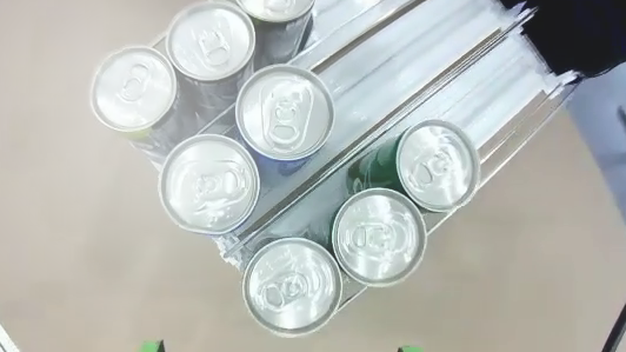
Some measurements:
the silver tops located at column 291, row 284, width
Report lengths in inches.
About 2.0 inches across.
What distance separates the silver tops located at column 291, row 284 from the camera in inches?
Roughly 8.5 inches.
